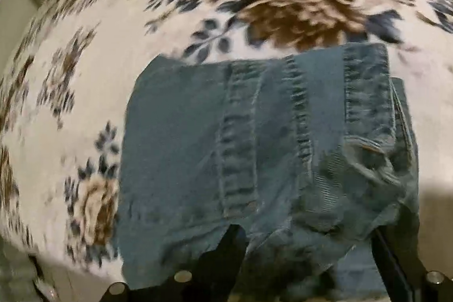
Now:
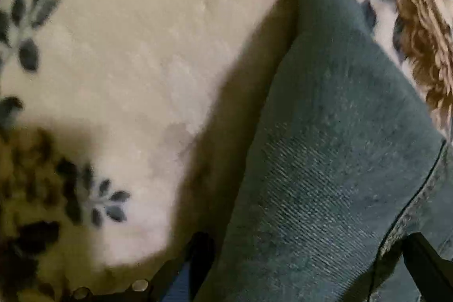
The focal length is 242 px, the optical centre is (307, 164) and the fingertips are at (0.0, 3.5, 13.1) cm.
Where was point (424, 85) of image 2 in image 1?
[289, 43]
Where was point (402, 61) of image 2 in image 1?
[259, 47]
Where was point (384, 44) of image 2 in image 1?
[238, 51]
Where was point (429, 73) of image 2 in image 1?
[293, 31]
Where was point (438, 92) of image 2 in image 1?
[313, 34]
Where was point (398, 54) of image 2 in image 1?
[254, 46]
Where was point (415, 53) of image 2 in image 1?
[272, 32]
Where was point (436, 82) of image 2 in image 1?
[306, 30]
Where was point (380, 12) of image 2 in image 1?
[231, 36]
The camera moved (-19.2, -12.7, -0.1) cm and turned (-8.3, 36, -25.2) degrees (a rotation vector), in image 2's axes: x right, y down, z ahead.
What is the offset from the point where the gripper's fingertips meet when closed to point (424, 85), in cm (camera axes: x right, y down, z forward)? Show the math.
In image 1: (289, 43)
Lens distortion: large, but it mostly cancels out here
Without the rotation = (289, 43) rotated by (8.3, -36, 25.2) degrees = (189, -71)
Shift in x = 189 - 424 = -235 px
Pixels from centre = 189 - 307 = -118 px
Depth = (focal length * move right - pixels from centre * move ahead) / shift = (242 * (-19.2) - (-118) * (-0.1)) / (-235) = (-4646.4 - 11.8) / (-235) = -4658.2 / (-235) = 19.8 cm
Right of the camera ~ 10.9 cm
Down from the camera ~ -7.3 cm
From the fingertips = (right, down, depth) - fingertips = (10.9, -7.3, 19.8) - (0.0, 3.5, 13.1) = (10.9, -10.8, 6.7) cm
Would the fingertips close on that exact spot? no
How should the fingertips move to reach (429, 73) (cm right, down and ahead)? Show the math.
In image 1: (293, 31)
Lens distortion: large, but it mostly cancels out here
Without the rotation = (293, 31) rotated by (8.3, -36, 25.2) degrees = (201, -80)
Shift in x = 201 - 429 = -228 px
Pixels from centre = 201 - 307 = -106 px
Depth = (focal length * move right - pixels from centre * move ahead) / shift = (242 * (-19.2) - (-106) * (-0.1)) / (-228) = (-4646.4 - 10.6) / (-228) = -4657 / (-228) = 20.4 cm
Right of the camera ~ 12.0 cm
Down from the camera ~ -8.9 cm
From the fingertips = (right, down, depth) - fingertips = (12.0, -8.9, 20.4) - (0.0, 3.5, 13.1) = (12.0, -12.4, 7.3) cm
Would the fingertips close on that exact spot? no
